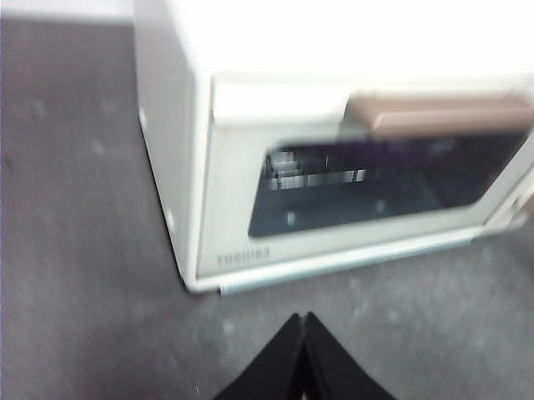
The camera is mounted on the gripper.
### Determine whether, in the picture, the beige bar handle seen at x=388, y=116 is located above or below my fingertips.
above

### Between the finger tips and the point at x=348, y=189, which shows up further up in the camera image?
the point at x=348, y=189

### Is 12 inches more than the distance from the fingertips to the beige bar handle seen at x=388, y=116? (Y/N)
Y

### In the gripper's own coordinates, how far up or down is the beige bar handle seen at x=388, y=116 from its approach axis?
up: 1.8 inches

